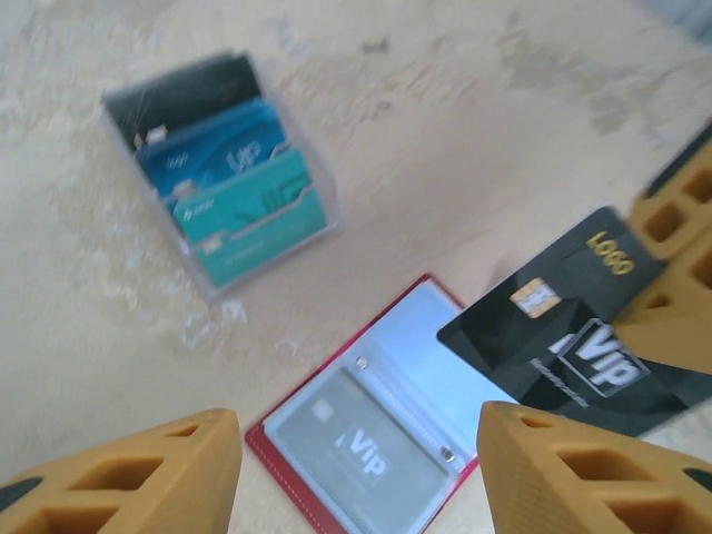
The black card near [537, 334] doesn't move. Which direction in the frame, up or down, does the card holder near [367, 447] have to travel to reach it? up
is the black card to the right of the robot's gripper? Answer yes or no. Yes.
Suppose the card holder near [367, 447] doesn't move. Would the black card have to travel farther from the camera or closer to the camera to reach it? farther
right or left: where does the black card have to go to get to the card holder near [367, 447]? left
